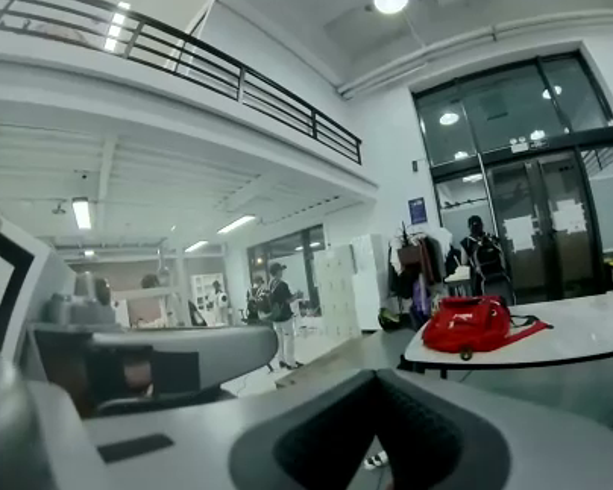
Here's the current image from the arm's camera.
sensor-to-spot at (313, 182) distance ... 3.20 meters
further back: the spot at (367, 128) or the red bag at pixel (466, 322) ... The spot at (367, 128)
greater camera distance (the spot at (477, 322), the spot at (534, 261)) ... The spot at (534, 261)
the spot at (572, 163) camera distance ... 1.97 meters
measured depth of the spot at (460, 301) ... 0.87 meters
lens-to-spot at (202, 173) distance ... 3.21 meters
